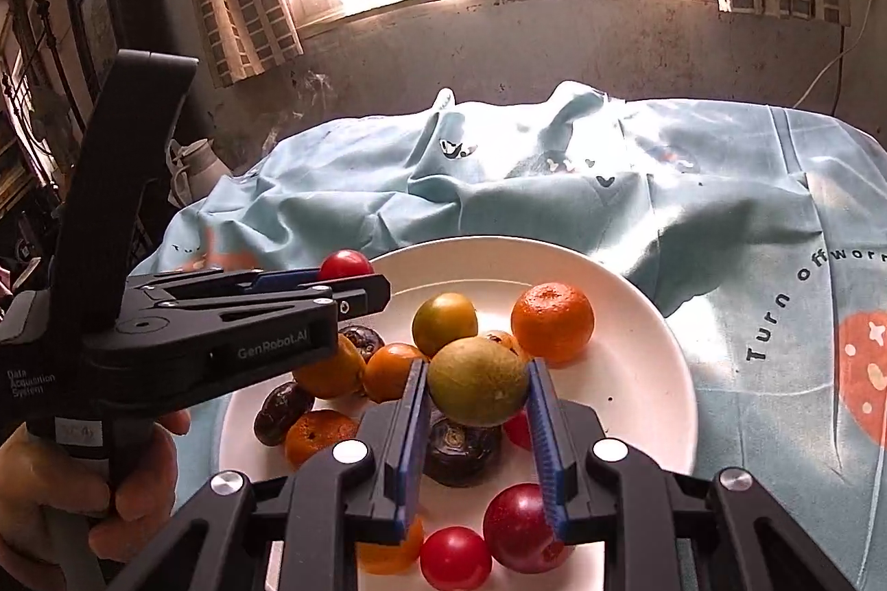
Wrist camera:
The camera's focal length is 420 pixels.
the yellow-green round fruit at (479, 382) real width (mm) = 27
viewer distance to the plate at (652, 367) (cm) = 20
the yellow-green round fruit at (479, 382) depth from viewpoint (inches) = 4
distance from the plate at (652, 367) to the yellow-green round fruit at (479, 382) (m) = 0.13
